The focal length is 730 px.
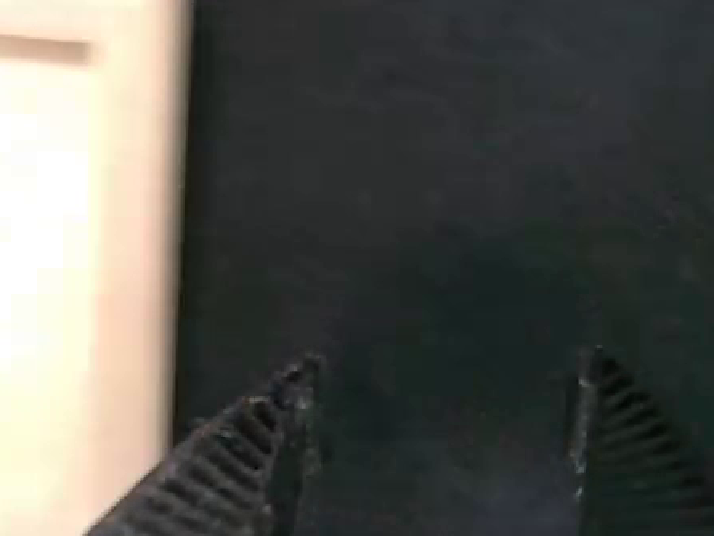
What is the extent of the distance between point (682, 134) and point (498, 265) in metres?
0.038

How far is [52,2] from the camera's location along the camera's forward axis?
0.375ft

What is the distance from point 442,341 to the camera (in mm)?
129

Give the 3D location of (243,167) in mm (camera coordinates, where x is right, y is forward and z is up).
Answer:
(-19, 121, 17)

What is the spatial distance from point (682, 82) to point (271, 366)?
0.085m

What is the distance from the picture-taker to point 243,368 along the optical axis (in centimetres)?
12.9

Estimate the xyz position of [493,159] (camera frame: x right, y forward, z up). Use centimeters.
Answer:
(2.3, 12.2, 1.8)

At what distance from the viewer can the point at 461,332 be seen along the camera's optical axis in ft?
0.421

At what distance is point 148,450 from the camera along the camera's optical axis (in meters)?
0.132

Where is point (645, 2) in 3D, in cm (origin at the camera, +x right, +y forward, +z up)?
(4.6, 11.7, 4.3)

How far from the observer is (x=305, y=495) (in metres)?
0.135

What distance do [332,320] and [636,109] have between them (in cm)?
6.2

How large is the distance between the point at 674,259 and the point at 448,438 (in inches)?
2.03

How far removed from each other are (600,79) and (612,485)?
0.065m

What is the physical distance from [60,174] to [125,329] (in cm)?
2.8

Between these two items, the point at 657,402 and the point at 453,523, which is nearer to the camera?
the point at 657,402

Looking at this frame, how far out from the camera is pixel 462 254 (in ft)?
0.410

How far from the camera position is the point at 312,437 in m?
0.118

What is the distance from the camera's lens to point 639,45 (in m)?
0.118

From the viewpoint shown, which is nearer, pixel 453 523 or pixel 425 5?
pixel 425 5
